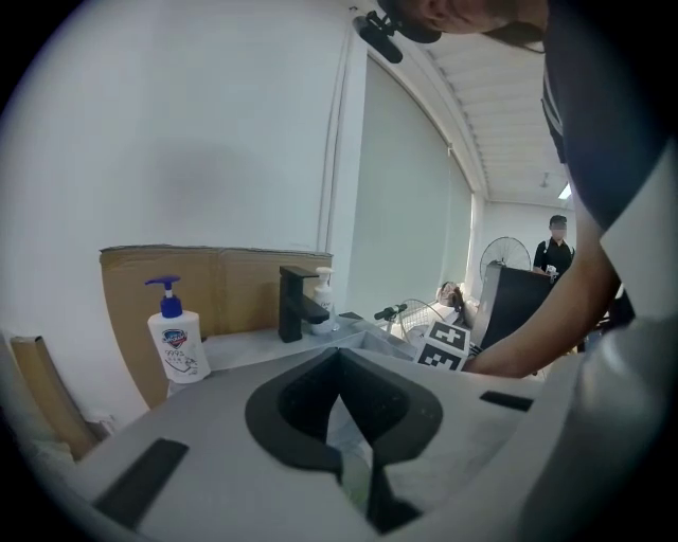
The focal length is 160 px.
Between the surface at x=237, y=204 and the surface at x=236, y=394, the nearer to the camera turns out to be the surface at x=236, y=394.
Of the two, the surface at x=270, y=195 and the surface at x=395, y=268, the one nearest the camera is the surface at x=270, y=195.
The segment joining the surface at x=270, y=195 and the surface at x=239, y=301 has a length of 284 mm.
